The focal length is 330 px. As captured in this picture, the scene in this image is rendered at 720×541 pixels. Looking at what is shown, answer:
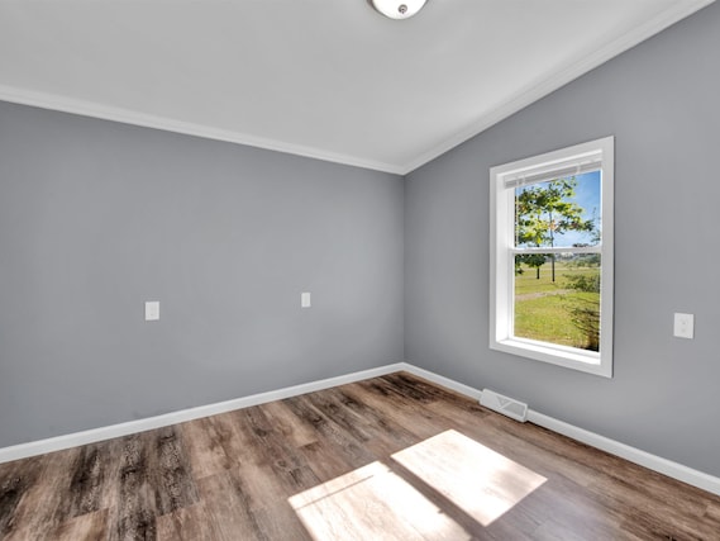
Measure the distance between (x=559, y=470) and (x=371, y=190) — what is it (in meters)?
2.85

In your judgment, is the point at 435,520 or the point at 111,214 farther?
the point at 111,214

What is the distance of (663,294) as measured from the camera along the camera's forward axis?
1.87 meters

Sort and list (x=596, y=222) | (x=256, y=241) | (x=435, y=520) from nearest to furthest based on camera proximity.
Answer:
(x=435, y=520) < (x=596, y=222) < (x=256, y=241)

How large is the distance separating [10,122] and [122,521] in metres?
2.42

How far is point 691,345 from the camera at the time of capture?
5.82ft

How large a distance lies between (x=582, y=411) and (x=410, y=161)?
2767 millimetres

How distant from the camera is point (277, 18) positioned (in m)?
1.69

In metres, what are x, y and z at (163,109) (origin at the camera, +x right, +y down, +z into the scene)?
(-1.39, -1.15, 2.42)

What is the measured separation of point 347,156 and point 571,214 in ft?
6.87

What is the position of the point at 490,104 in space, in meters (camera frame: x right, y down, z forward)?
(1.05, -1.33, 2.60)

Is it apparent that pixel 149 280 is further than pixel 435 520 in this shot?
Yes

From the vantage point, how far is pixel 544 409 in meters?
2.44

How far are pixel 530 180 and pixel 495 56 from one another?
985mm

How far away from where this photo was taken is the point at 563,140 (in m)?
2.32

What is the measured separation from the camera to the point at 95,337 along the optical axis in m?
2.36

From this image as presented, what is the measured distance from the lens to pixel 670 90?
183 centimetres

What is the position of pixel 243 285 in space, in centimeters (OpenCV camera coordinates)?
(-99, 13, 287)

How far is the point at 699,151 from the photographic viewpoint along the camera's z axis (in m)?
1.74

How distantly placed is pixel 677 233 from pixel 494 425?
1.73 m

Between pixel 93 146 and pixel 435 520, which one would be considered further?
pixel 93 146

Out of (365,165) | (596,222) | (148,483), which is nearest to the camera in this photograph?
(148,483)

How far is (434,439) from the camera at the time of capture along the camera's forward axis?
2317 millimetres
